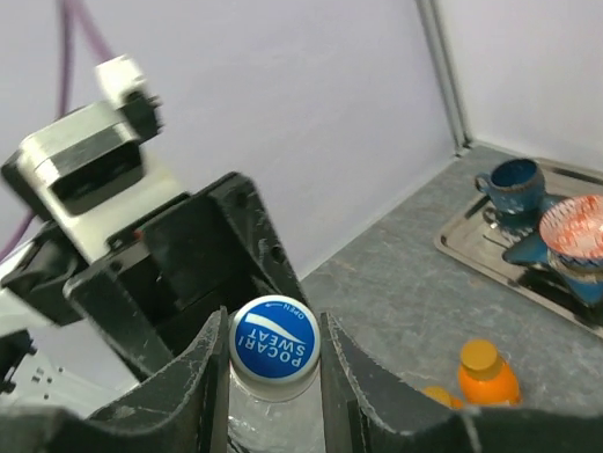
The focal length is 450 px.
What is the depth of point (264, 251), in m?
0.23
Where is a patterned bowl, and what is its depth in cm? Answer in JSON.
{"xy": [592, 232], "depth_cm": 63.4}
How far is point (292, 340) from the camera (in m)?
0.12
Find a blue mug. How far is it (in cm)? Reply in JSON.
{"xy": [514, 185], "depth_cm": 75.7}
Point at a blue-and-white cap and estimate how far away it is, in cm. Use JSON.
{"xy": [276, 335], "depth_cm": 13.1}
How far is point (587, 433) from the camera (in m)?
0.03
